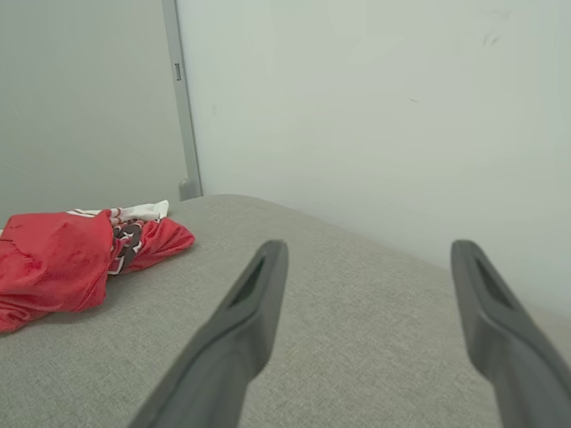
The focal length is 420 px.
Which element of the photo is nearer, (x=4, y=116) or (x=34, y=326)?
(x=34, y=326)

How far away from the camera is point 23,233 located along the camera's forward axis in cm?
47.8

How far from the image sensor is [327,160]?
0.755 meters

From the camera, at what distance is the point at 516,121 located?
485mm

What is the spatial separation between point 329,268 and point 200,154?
696 millimetres

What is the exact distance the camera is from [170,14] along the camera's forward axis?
3.064ft

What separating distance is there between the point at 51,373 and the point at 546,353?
374 mm

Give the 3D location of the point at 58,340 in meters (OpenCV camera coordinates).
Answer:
(-0.188, 0.107, 0.380)

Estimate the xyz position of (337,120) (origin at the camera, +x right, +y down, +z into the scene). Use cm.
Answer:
(9.0, -16.1, 70.9)

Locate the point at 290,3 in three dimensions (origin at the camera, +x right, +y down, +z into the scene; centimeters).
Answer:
(1.0, -35.4, 71.3)

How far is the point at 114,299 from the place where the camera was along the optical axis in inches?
16.83

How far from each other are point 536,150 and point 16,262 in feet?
1.855

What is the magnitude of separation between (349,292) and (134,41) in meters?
0.746

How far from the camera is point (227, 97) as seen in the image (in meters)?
0.917

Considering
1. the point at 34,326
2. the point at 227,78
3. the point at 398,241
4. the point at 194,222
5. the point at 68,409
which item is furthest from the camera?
the point at 227,78

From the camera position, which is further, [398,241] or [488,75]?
[398,241]

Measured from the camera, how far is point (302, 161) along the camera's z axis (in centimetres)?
80.7

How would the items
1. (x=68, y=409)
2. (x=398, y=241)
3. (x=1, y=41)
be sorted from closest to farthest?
(x=68, y=409), (x=398, y=241), (x=1, y=41)

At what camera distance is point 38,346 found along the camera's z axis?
37.6 centimetres

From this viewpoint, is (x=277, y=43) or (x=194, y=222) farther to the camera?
(x=277, y=43)

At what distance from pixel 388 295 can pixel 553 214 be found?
264 mm

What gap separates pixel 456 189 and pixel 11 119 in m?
0.769

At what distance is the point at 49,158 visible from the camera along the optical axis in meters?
0.874
